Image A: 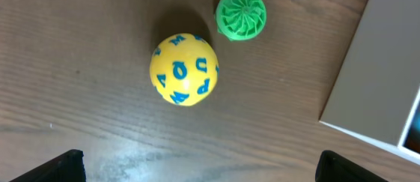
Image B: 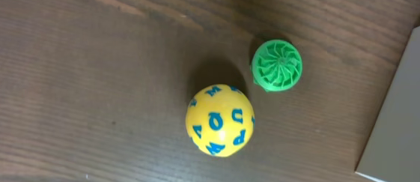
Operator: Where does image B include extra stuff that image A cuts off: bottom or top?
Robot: Top.
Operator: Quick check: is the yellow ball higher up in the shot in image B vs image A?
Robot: No.
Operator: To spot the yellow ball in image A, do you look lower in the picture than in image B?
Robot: No.
